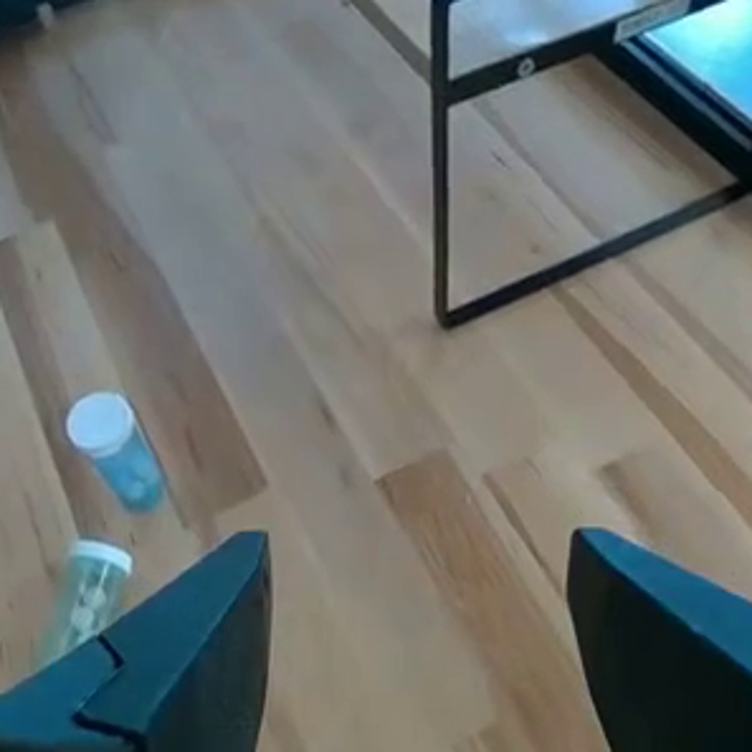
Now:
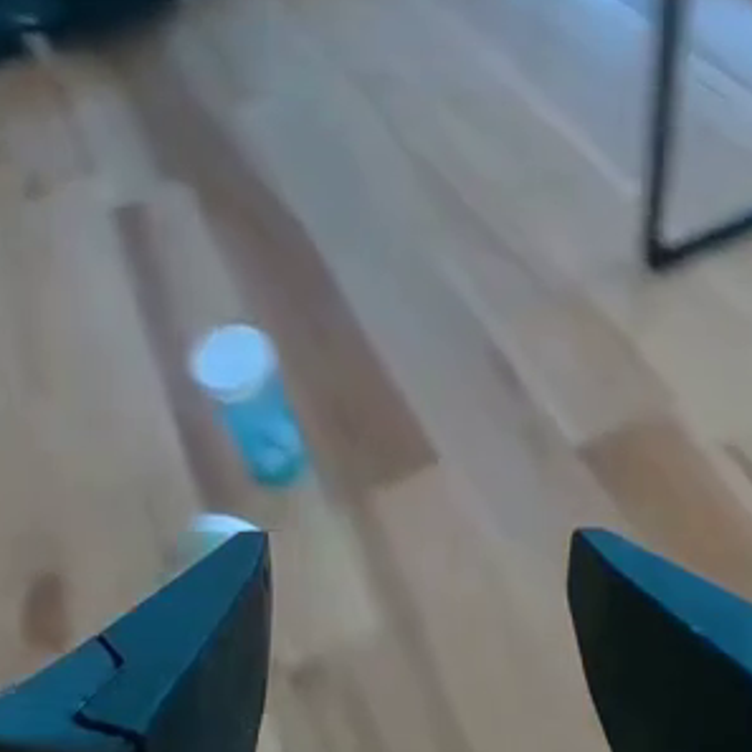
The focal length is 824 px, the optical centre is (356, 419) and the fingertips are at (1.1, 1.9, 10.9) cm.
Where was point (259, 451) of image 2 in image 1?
[125, 482]
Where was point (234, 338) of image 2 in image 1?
[101, 400]
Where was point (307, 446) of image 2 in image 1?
[163, 474]
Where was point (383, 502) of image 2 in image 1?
[224, 524]
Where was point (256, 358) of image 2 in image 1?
[120, 419]
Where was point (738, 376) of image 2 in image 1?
[499, 421]
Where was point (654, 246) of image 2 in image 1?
[443, 305]
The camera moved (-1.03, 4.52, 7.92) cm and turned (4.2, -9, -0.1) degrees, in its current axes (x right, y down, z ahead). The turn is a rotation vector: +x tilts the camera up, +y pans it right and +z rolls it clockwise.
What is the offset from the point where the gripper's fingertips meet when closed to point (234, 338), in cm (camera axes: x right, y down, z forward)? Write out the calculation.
In image 1: (101, 400)
Lens distortion: small
Corrected for the turn = (101, 400) rotated by (-4.2, 9, 0.1) degrees = (237, 460)
Disparity in y = 460 - 338 = 122 px
Pixels from centre = 460 - 419 = 41 px
Depth = (focal length × move down - pixels from centre × move ahead) / disparity = (824 × 4.52 - 41 × 7.92) / 122 = (3724.48 - 324.72) / 122 = 3399.76 / 122 = 27.9 cm
Right of the camera = (x - centre x) × depth / focal length = (234 - 356) × 27.9 / 824 = -4.1 cm
Down from the camera = (y - centre y) × depth / focal length = (338 - 419) × 27.9 / 824 = -2.7 cm
From the fingertips = (right, down, depth) - fingertips = (-4.1, -2.7, 27.9) - (1.1, 1.9, 10.9) = (-5.2, -4.6, 17.0) cm
Between the fingers? no
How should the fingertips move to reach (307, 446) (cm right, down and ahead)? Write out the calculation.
In image 1: (163, 474)
Lens distortion: small
Corrected for the turn = (163, 474) rotated by (-4.2, 9, 0.1) degrees = (295, 533)
Disparity in y = 533 - 446 = 87 px
Pixels from centre = 533 - 419 = 114 px
Depth = (focal length × move down - pixels from centre × move ahead) / disparity = (824 × 4.52 - 114 × 7.92) / 87 = (3724.48 - 902.88) / 87 = 2821.6 / 87 = 32.4 cm
Right of the camera = (x - centre x) × depth / focal length = (307 - 356) × 32.4 / 824 = -1.9 cm
Down from the camera = (y - centre y) × depth / focal length = (446 - 419) × 32.4 / 824 = 1.1 cm
From the fingertips = (right, down, depth) - fingertips = (-1.9, 1.1, 32.4) - (1.1, 1.9, 10.9) = (-3.0, -0.8, 21.5) cm
Between the fingers? no
